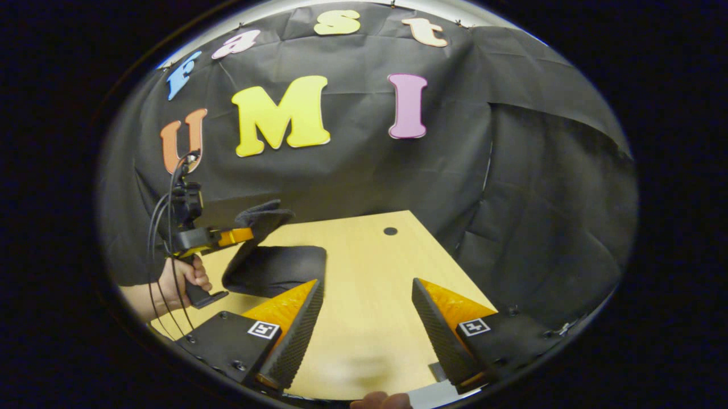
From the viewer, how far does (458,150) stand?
0.731 m

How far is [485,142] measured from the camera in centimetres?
69.5

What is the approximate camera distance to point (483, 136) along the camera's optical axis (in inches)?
26.85

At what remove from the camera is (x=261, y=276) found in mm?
404

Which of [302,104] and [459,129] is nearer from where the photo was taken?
[302,104]

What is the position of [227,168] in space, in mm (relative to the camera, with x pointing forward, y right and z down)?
(539, -527, -175)

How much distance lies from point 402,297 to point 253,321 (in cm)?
41.4

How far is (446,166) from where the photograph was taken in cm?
76.1

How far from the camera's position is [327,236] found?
0.666 m

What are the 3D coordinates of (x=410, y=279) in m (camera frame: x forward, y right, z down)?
(0.458, 0.124, 0.221)

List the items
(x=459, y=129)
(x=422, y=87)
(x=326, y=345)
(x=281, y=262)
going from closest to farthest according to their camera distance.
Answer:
(x=326, y=345) < (x=281, y=262) < (x=422, y=87) < (x=459, y=129)

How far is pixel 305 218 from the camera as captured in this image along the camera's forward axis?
753 mm

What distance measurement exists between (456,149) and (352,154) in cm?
48.8

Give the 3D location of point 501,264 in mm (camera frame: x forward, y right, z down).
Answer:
(770, 761, 351)

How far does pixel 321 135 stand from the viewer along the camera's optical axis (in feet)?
1.914

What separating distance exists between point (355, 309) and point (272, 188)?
552 mm

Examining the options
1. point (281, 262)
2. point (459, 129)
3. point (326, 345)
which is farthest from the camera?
point (459, 129)

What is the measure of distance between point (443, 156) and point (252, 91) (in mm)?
851

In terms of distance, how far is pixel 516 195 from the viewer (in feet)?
2.144

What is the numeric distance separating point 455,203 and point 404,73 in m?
0.715

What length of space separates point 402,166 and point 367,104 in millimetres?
319

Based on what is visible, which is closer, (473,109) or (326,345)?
(326,345)
